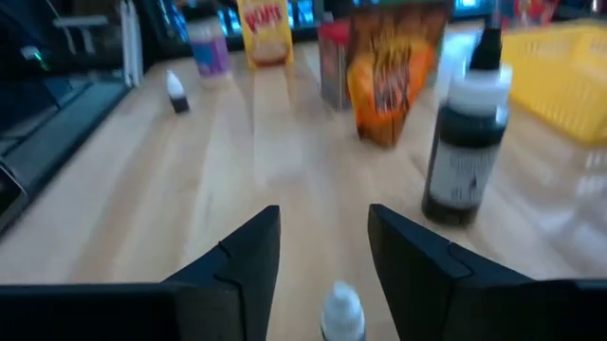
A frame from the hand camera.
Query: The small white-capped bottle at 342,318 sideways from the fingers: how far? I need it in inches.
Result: right by 0.2
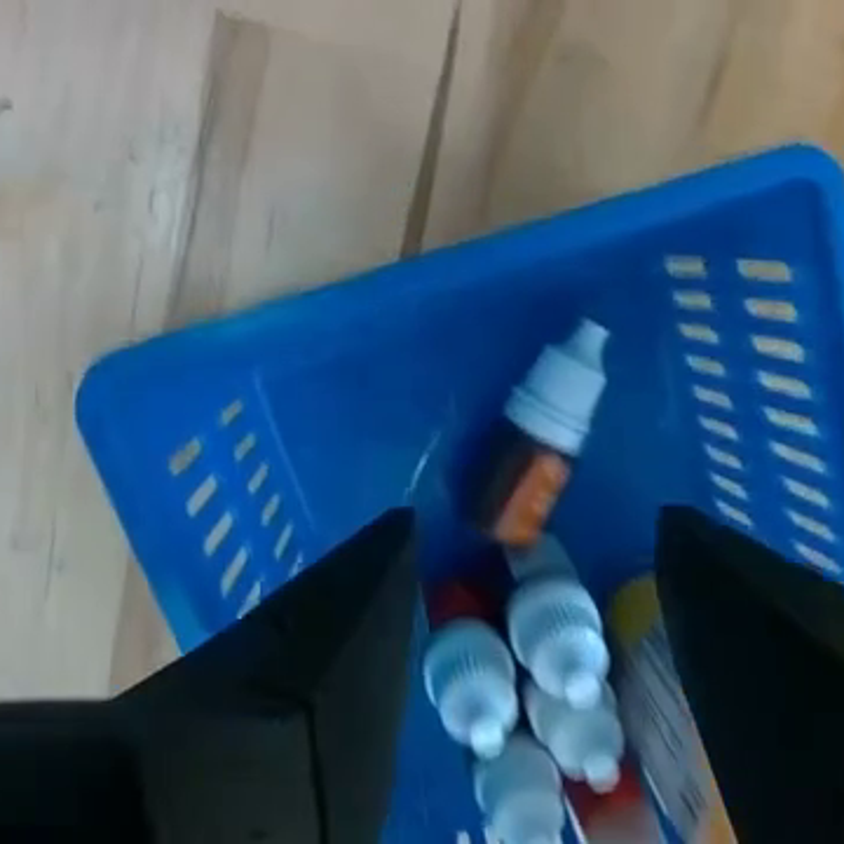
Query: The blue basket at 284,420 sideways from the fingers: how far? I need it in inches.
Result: left by 2.0
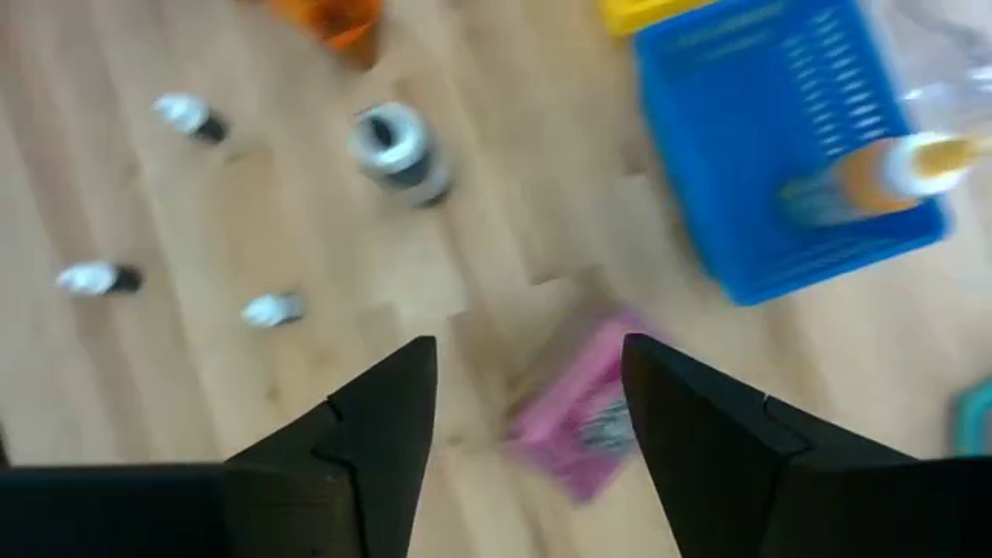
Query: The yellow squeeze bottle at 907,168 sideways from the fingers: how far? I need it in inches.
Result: right by 6.4
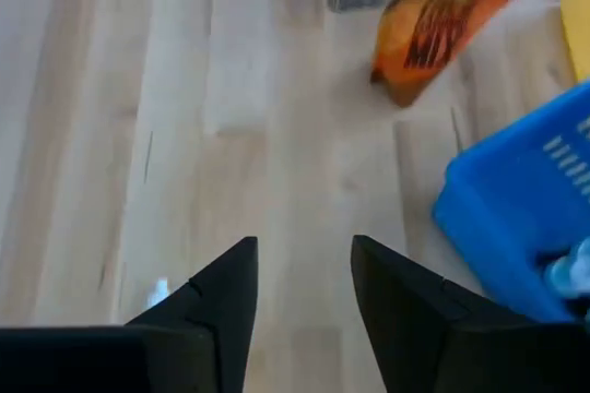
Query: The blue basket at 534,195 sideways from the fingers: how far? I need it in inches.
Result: right by 6.2
